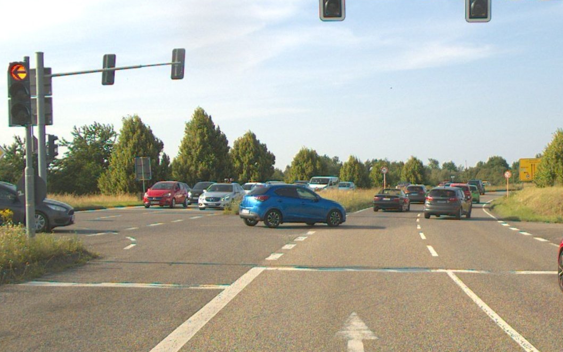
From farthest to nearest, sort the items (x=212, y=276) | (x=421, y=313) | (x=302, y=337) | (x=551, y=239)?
(x=551, y=239)
(x=212, y=276)
(x=421, y=313)
(x=302, y=337)

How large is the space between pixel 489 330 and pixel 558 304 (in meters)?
2.71

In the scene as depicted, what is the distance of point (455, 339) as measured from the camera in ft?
28.2

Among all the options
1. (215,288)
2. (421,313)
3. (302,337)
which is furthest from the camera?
(215,288)

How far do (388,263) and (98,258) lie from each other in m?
5.84

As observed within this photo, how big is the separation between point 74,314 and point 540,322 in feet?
17.7

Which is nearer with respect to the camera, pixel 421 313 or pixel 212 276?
pixel 421 313

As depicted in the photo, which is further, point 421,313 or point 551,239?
point 551,239

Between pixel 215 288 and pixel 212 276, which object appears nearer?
pixel 215 288

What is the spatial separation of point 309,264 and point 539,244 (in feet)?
29.9

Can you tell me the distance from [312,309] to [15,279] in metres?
5.42

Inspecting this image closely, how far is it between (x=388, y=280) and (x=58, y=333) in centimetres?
633

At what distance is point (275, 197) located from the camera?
30.0 metres

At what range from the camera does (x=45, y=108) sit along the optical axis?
142 feet

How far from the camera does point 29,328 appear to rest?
368 inches

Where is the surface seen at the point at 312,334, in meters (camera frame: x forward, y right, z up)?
(8.91, 0.33, -1.56)

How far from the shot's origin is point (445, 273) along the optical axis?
49.5 feet

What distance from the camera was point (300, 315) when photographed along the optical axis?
10276 millimetres

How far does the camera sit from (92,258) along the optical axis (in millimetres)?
17488

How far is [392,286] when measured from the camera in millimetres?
13137

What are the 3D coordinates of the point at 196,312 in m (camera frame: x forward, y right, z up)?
(10.38, -1.01, -1.55)

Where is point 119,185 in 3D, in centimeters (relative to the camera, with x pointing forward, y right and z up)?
(8043, -1470, -84)

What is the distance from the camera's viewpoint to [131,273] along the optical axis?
15046mm
